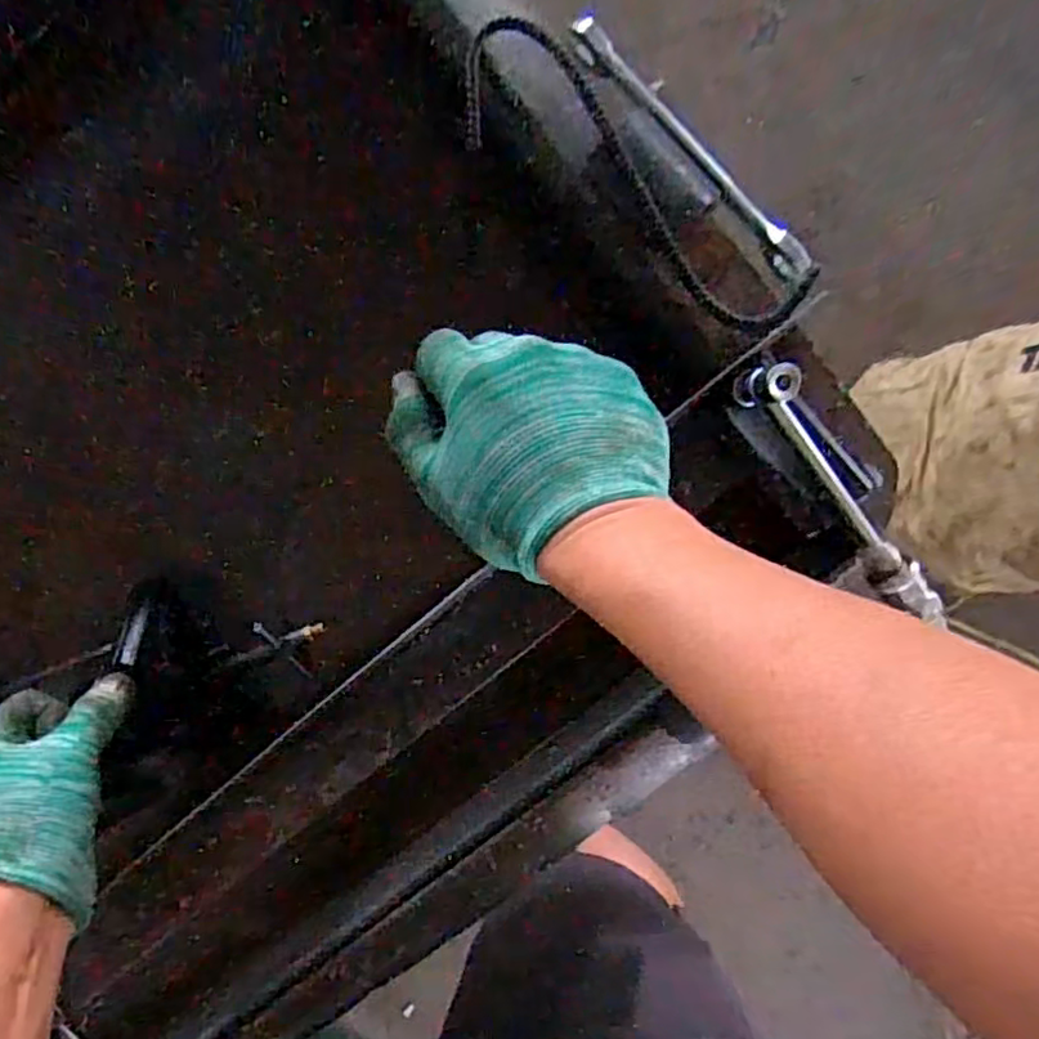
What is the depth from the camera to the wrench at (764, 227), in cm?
38.7
